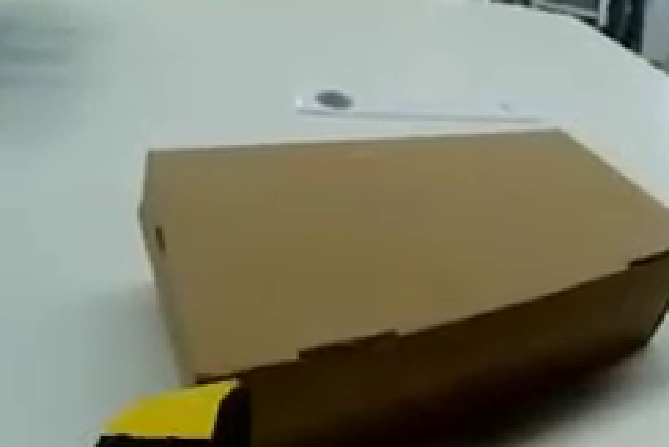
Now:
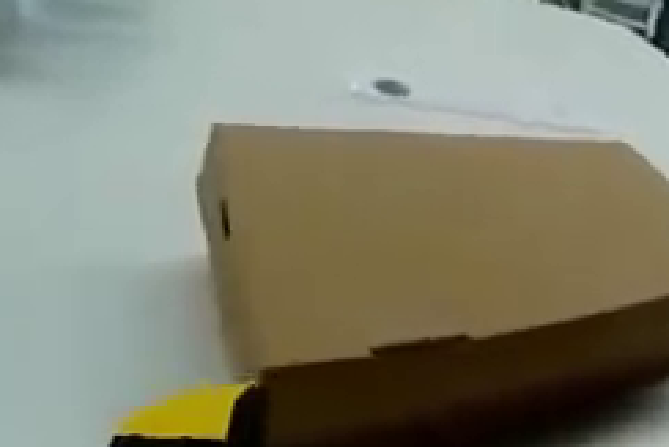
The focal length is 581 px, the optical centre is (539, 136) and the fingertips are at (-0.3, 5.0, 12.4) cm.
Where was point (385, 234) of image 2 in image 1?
[318, 240]
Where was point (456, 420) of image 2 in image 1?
[401, 418]
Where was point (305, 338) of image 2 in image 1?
[237, 347]
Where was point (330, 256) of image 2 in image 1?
[263, 266]
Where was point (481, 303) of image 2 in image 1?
[415, 298]
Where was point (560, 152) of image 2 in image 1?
[497, 145]
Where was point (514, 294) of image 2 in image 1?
[449, 287]
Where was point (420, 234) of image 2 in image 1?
[354, 237]
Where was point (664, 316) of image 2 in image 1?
[618, 296]
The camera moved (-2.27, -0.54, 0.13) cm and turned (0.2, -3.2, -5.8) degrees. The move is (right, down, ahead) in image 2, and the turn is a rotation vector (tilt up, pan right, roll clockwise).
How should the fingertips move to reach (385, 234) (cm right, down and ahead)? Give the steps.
Same point in image 1: (318, 240)
Lens distortion: too large to triangulate
Depth by eye ≈ 24.7 cm
Right of the camera ≈ -6.8 cm
Down from the camera ≈ 4.3 cm
From the fingertips = (right, down, depth) − fingertips = (-6.8, 4.3, 24.7) − (-0.3, 5.0, 12.4) = (-6.5, -0.7, 12.3) cm
Would the fingertips close on that exact spot? no
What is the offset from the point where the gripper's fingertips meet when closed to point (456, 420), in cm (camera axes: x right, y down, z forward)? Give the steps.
Same point in image 1: (401, 418)
Lens distortion: too large to triangulate
Depth by eye ≈ 24.7 cm
Right of the camera ≈ -3.9 cm
Down from the camera ≈ 13.3 cm
From the fingertips = (right, down, depth) − fingertips = (-3.9, 13.3, 24.7) − (-0.3, 5.0, 12.4) = (-3.6, 8.3, 12.3) cm
Would the fingertips close on that exact spot? no
